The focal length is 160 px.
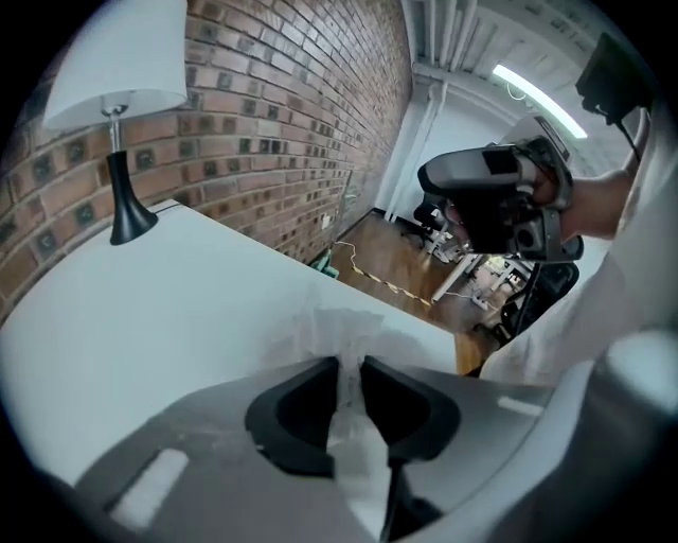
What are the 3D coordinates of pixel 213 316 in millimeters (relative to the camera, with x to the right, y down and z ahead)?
(-111, 34, 112)

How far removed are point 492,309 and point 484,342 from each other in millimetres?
715

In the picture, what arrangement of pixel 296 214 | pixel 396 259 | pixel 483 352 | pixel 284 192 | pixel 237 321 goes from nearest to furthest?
pixel 237 321
pixel 284 192
pixel 296 214
pixel 483 352
pixel 396 259

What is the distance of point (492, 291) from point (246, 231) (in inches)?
100.61

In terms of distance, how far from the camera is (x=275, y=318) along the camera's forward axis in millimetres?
131

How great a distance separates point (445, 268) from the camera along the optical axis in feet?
6.457

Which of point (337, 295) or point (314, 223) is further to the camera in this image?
point (314, 223)

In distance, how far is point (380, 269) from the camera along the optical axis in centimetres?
152.1

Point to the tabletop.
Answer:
(159, 318)

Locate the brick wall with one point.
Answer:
[297,117]

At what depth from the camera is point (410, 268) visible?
169.3cm

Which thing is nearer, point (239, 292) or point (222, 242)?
point (239, 292)

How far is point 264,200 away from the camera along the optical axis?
1.833 feet

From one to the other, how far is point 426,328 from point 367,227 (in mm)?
2228

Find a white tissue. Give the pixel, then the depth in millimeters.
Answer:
(341,327), 130 millimeters

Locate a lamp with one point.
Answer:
(113, 123)

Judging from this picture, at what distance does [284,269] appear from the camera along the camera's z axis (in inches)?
6.97

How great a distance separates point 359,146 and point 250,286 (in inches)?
56.68

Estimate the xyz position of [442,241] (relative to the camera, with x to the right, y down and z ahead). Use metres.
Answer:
(1.561, -0.562, 2.283)

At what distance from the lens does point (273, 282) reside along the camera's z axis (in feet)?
0.522

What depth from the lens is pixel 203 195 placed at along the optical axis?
0.330 meters
